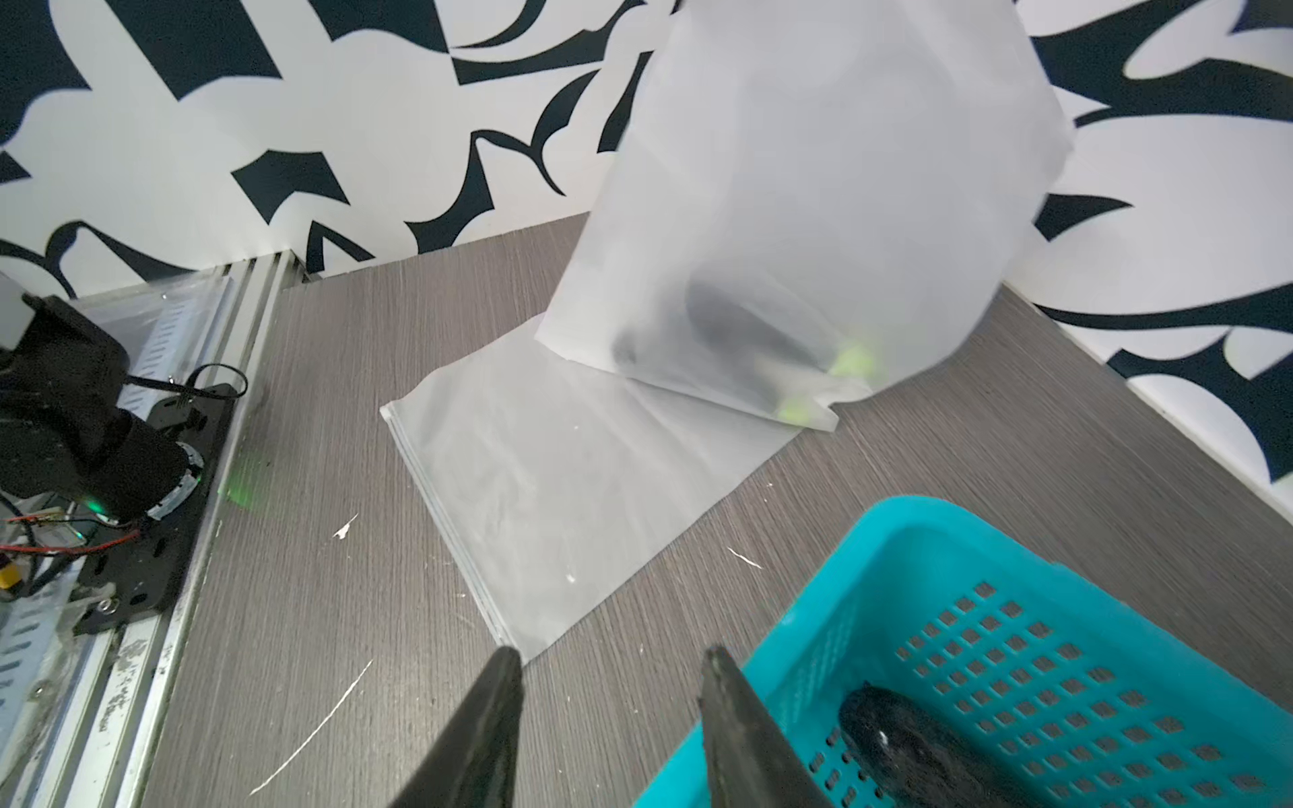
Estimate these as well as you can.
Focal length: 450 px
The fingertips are 20 centimeters off the tabletop.
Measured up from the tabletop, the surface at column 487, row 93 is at 11 centimeters.
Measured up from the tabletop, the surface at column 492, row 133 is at 7 centimeters.
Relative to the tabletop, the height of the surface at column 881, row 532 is 11 centimeters.
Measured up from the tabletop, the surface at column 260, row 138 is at 12 centimeters.
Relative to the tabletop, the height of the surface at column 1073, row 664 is 9 centimeters.
